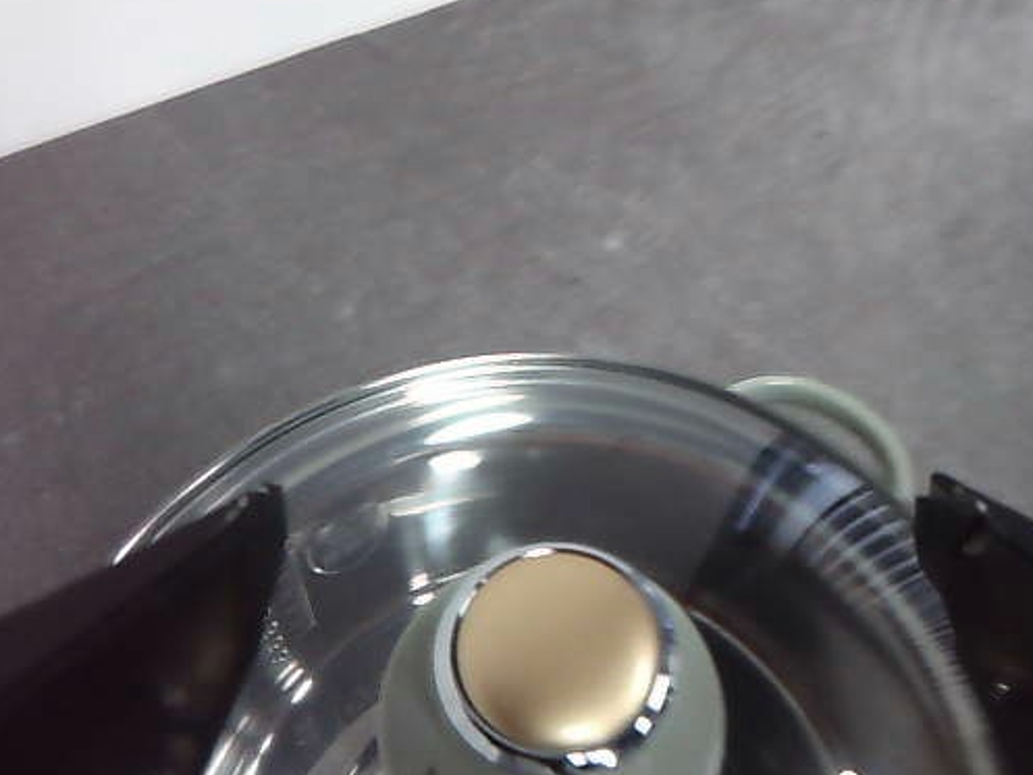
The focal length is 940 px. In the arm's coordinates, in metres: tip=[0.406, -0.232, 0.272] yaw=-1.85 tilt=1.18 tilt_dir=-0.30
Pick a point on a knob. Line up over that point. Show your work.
Knob: at (560, 661)
Spot straight below the gripper: (591, 703)
Offset right in the picture ≈ -0.005 m
Offset up in the picture ≈ 0.008 m
Picture right, in the arm's axes = (cos(yaw), sin(yaw)) = (cos(-1.85), sin(-1.85)) = (-0.276, -0.961)
Picture up, in the arm's axes = (-sin(yaw), cos(yaw)) = (0.961, -0.276)
Move = offset right × picture right + offset up × picture up = -0.005 × (-0.276, -0.961) + 0.008 × (0.961, -0.276) = (0.009, 0.003) m
Goal = tip + move = (0.406, -0.232) + (0.009, 0.003) = (0.415, -0.229) m
Distance to move = √(0.009² + 0.003²) = 0.009 m
Lined up to begin with (within 0.02 m)? 0.009 < 0.02, so yes
